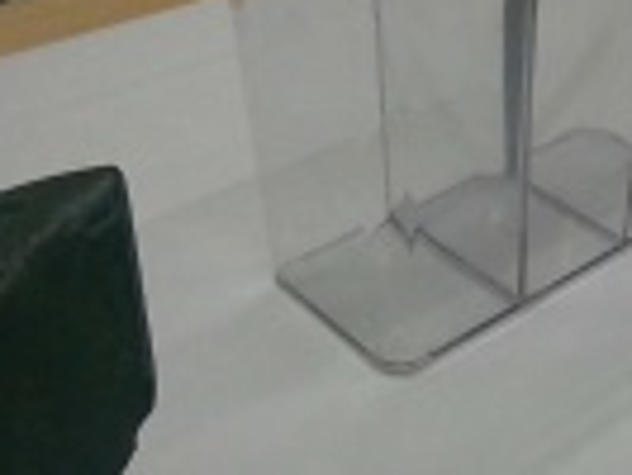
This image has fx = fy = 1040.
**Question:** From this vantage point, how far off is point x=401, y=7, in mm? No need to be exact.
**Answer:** Approximately 203 mm

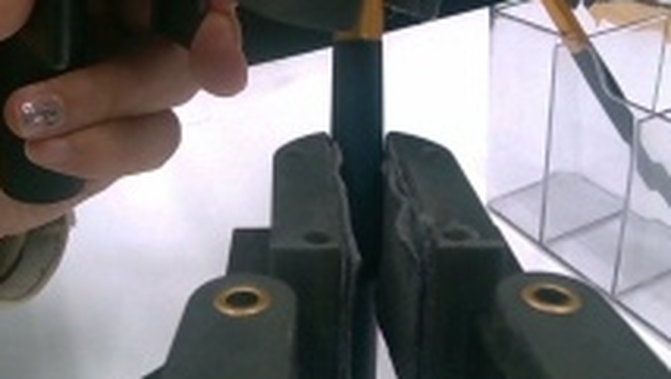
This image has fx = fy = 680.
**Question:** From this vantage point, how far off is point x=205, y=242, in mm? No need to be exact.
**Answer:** Approximately 332 mm

